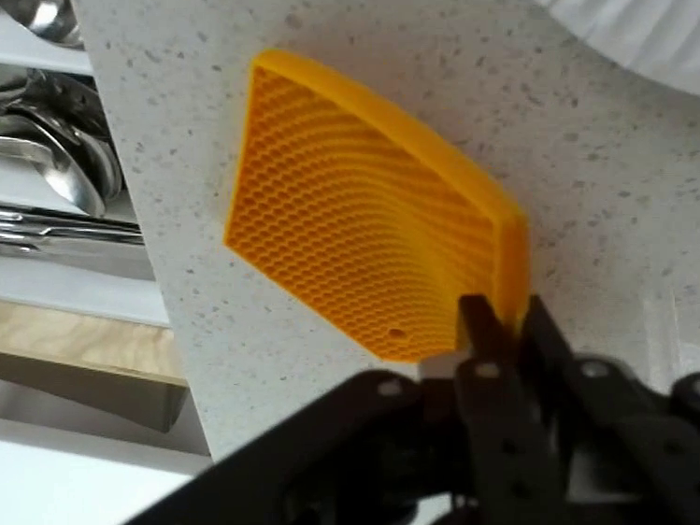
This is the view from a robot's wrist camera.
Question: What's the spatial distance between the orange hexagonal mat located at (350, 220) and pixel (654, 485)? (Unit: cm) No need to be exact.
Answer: approximately 15 centimetres

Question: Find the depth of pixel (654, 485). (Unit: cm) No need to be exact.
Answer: approximately 9 centimetres

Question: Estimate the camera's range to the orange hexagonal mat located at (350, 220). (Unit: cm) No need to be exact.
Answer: approximately 22 centimetres

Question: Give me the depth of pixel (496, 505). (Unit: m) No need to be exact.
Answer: approximately 0.08 metres

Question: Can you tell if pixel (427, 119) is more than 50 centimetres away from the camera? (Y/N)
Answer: N

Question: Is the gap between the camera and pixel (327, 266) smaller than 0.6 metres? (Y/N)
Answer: Y

